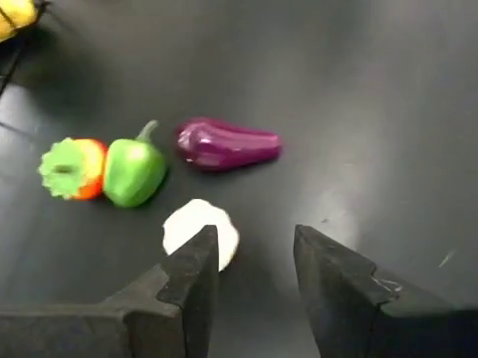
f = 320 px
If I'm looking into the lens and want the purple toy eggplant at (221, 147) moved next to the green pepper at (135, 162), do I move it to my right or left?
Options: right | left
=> right
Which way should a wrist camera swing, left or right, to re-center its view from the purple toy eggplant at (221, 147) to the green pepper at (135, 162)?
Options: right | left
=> left
